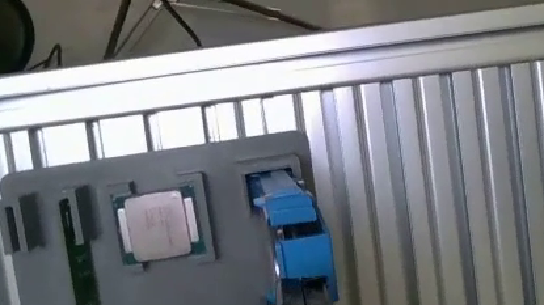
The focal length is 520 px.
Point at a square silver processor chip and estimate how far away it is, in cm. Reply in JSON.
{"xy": [156, 215], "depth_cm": 34.1}
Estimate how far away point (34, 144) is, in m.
0.361
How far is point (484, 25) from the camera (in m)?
0.362
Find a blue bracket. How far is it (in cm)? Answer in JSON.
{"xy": [290, 211], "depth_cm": 19.9}
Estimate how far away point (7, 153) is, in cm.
35.8
